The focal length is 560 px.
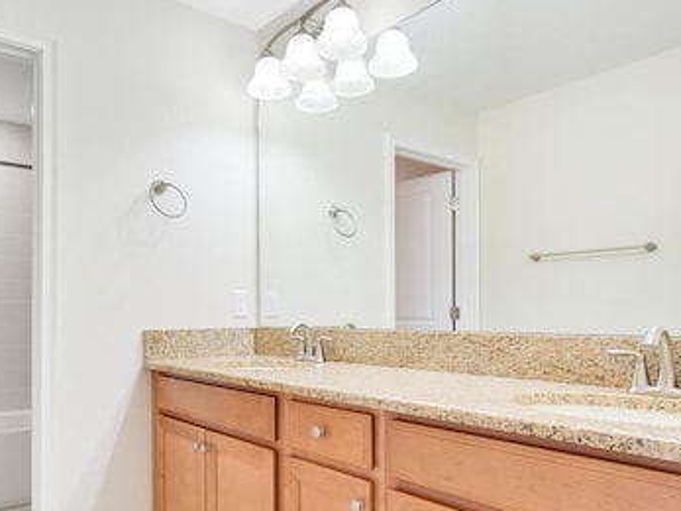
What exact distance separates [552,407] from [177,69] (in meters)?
1.84

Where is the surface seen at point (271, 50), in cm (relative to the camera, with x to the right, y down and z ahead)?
(-31, -87, 247)

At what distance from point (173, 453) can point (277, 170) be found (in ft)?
4.06

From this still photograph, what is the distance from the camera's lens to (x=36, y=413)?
1.77 meters

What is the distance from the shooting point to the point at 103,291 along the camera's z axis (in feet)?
6.35

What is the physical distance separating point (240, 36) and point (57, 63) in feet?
2.77

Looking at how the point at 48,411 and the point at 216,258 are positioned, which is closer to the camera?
the point at 48,411

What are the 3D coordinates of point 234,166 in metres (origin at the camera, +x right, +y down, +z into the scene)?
(-0.47, -0.38, 2.38)

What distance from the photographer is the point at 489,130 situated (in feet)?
5.84

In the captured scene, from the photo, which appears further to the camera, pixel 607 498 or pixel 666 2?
pixel 666 2

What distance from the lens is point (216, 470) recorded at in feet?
5.39

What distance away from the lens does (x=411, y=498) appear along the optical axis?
1133 millimetres

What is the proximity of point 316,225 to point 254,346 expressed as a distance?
591mm

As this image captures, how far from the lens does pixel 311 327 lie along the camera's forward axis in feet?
7.30

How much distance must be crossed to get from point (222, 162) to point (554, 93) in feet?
4.18

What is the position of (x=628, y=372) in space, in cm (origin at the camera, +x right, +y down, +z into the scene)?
(67, 28, 140)

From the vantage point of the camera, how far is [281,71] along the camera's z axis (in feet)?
7.29

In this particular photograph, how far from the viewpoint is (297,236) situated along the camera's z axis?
92.3 inches

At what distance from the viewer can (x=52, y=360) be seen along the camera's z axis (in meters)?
1.79

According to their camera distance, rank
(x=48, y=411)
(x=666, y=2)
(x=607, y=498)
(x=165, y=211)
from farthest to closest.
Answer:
(x=165, y=211)
(x=48, y=411)
(x=666, y=2)
(x=607, y=498)

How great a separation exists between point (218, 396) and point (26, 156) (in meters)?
2.70

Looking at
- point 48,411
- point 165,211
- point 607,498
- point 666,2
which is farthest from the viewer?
point 165,211

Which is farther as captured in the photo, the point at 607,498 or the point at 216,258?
the point at 216,258
